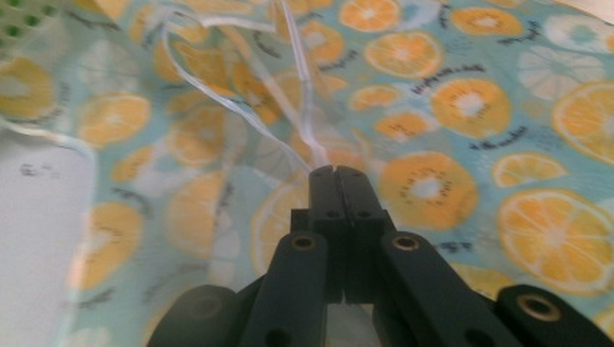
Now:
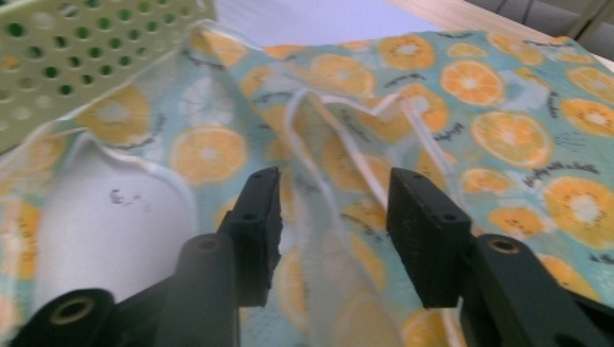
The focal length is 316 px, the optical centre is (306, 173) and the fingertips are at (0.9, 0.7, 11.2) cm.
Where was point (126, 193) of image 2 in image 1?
[38, 166]
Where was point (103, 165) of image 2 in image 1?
[14, 143]
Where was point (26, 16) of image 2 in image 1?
out of view
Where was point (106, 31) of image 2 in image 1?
out of view
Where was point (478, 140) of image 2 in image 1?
[371, 62]
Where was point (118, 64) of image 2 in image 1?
[6, 35]
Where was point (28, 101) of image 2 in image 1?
out of view
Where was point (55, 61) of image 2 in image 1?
out of view
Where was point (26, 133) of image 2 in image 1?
out of view
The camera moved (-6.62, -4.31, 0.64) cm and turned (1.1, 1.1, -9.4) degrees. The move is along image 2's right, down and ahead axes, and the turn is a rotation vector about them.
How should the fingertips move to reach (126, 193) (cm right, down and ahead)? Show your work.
Same point in image 1: (38, 166)
Lens distortion: small
With the camera's turn undone = (38, 166) rotated by (-1.1, -1.1, 9.4) degrees = (32, 127)
Parallax in x = 32 - 126 = -94 px
Pixels from centre = 32 - 306 = -274 px
Depth = (focal length * move right - pixels from centre * move ahead) / parallax = (316 * (-6.62) - (-274) * 0.64) / (-94) = (-2091.92 - (-175.36)) / (-94) = -1916.56 / (-94) = 20.4 cm
Right of the camera = (x - centre x) * depth / focal length = (126 - 306) * 20.4 / 316 = -11.6 cm
Down from the camera = (y - centre y) * depth / focal length = (193 - 173) * 20.4 / 316 = 1.3 cm
From the fingertips = (right, down, depth) - fingertips = (-11.6, 1.3, 20.4) - (0.9, 0.7, 11.2) = (-12.5, 0.6, 9.2) cm
If I closed now, would that point be between the fingertips? no
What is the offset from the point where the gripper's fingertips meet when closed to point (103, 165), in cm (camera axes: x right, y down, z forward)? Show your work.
Same point in image 1: (14, 143)
Lens distortion: small
With the camera's turn undone = (14, 143) rotated by (-1.1, -1.1, 9.4) degrees = (12, 100)
Parallax in x = 12 - 103 = -91 px
Pixels from centre = 12 - 306 = -294 px
Depth = (focal length * move right - pixels from centre * move ahead) / parallax = (316 * (-6.62) - (-294) * 0.64) / (-91) = (-2091.92 - (-188.16)) / (-91) = -1903.76 / (-91) = 20.9 cm
Right of the camera ~ -13.6 cm
Down from the camera ~ -0.5 cm
From the fingertips = (right, down, depth) - fingertips = (-13.6, -0.5, 20.9) - (0.9, 0.7, 11.2) = (-14.5, -1.2, 9.7) cm
If I closed now, would that point be between the fingertips? no
